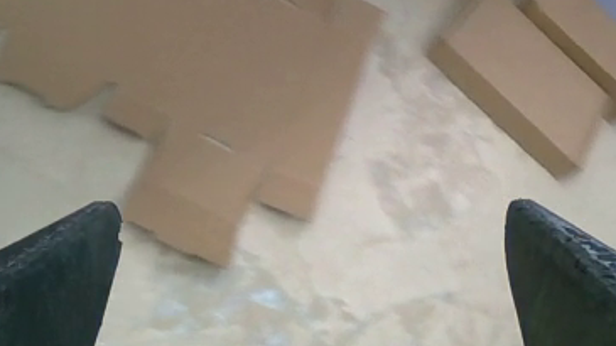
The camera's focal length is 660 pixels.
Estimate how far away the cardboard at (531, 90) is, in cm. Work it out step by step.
Actual size: about 19.9 cm
Edge pixels: (459, 19), (589, 146)
Size in the image = sqrt((589 - 459)^2 + (146 - 19)^2) = 182 px
Distance from the camera = focal length * actual size / size in the image = 660 * 19.9 / 182 = 72.2 cm
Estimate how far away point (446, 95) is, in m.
0.692
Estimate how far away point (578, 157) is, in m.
0.697
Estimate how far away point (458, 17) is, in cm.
71.3
